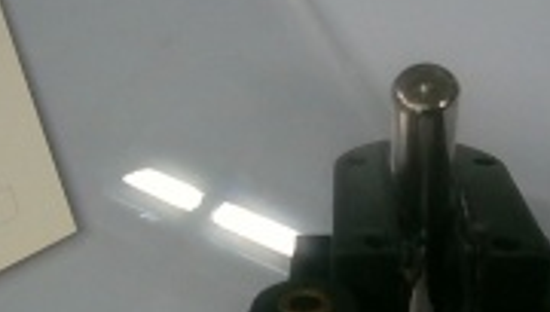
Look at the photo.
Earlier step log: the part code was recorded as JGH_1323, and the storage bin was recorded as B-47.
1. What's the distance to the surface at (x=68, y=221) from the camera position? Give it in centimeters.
Approximately 14.9 cm
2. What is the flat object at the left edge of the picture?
It is a cream-coloured flat item with straight edges, resembling a piece of card or a panel.
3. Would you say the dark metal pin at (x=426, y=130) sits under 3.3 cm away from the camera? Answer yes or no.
No
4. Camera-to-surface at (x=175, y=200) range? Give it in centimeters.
Approximately 14.6 cm
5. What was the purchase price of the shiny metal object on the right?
The photo cannot show its price.
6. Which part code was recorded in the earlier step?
JGH_1323
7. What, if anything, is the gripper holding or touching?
The black gripper appears to be holding a shiny metal cylindrical pin.
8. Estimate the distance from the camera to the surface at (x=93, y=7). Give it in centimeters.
Approximately 18.7 cm
